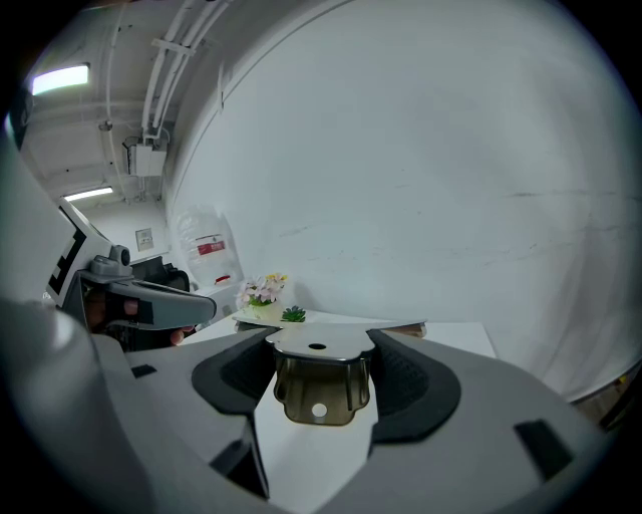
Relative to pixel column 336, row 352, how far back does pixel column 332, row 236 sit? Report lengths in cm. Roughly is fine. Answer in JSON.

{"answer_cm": 42}

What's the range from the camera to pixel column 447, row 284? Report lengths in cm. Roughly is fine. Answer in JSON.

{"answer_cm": 34}

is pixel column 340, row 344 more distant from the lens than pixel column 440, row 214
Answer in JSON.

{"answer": false}

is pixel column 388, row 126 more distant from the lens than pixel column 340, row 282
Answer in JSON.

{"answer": false}

